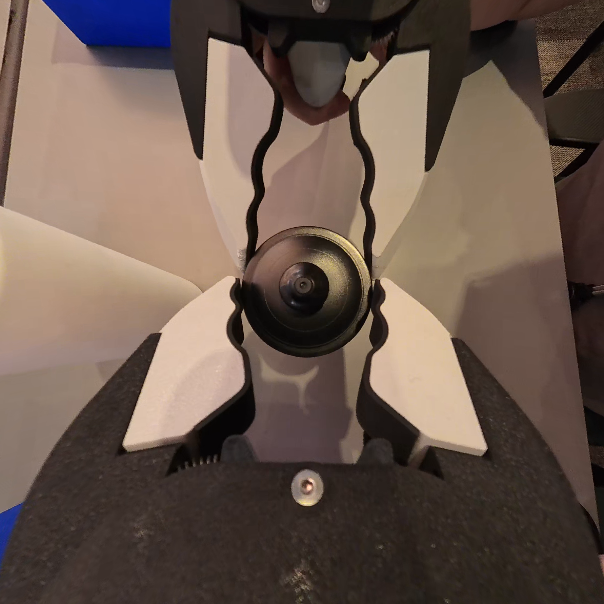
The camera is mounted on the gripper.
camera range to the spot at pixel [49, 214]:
29.4 centimeters
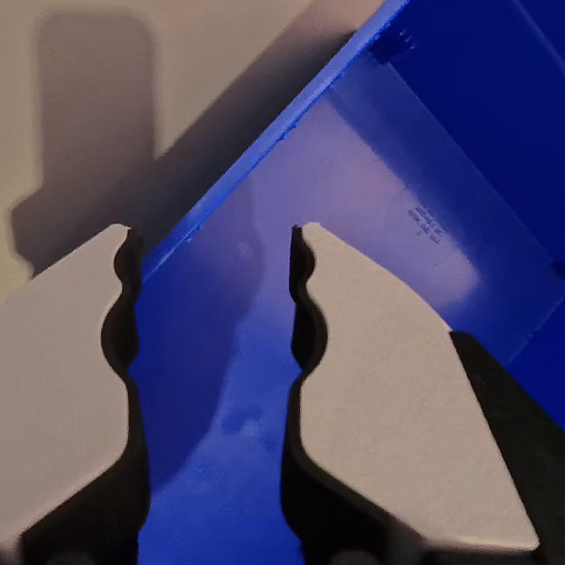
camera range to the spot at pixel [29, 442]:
7.2 centimeters
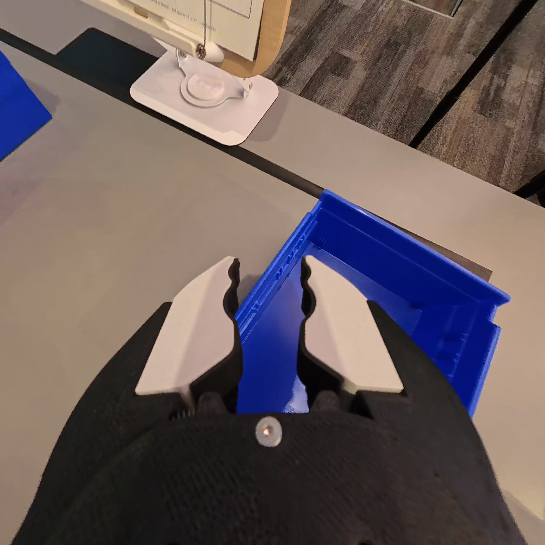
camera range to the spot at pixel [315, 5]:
166.8 centimeters
